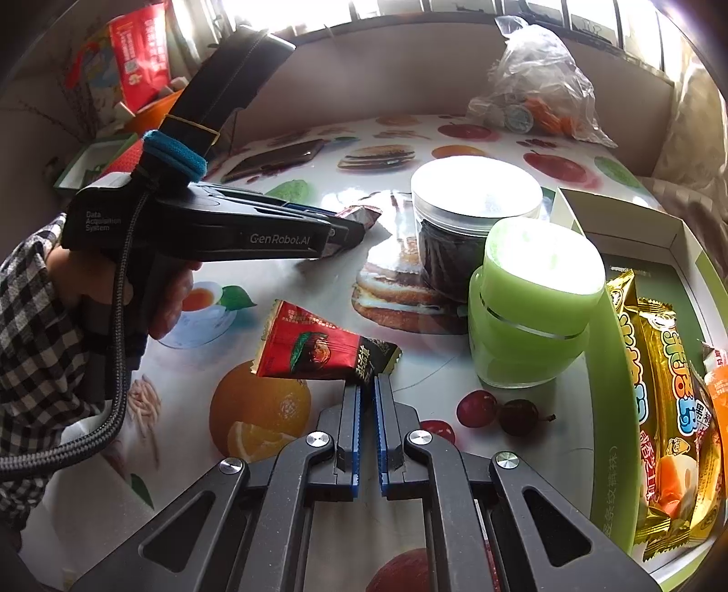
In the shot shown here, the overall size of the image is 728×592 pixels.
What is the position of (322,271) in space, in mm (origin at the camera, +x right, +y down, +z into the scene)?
(-28, -27, 192)

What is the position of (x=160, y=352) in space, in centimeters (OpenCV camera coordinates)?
(-16.0, 3.3, 17.8)

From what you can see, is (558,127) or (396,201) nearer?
(396,201)

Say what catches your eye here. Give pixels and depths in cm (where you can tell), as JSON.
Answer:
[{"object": "red-and-black snack packet", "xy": [314, 349], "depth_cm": 9.6}, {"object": "green tray", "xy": [610, 410]}, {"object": "orange pack", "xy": [717, 396]}]

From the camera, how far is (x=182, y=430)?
0.135 meters

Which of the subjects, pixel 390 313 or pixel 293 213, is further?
pixel 390 313

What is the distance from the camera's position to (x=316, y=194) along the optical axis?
269 millimetres

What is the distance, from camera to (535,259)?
0.262ft

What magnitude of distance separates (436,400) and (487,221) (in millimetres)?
83

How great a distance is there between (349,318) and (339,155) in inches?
10.67

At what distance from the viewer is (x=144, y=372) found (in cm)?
17.0

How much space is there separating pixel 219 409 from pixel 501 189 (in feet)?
0.630

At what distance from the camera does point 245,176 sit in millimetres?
369

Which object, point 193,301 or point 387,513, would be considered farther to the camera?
point 193,301

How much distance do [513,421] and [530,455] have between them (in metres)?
0.018

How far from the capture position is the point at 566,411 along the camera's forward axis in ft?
0.331

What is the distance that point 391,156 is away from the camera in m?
0.298

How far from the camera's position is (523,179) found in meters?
0.119
